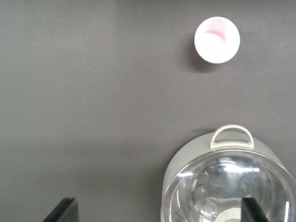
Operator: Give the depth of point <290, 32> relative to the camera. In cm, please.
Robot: I'd estimate 51.7cm.
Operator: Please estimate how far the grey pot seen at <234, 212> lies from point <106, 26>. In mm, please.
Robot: That's roughly 414mm.
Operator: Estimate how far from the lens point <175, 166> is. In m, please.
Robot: Depth: 0.498m.
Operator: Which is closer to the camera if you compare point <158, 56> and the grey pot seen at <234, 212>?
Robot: Closer: the grey pot seen at <234, 212>
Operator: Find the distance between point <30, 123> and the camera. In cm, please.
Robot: Roughly 60.8cm.
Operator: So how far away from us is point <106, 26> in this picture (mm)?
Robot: Estimated at 558mm.
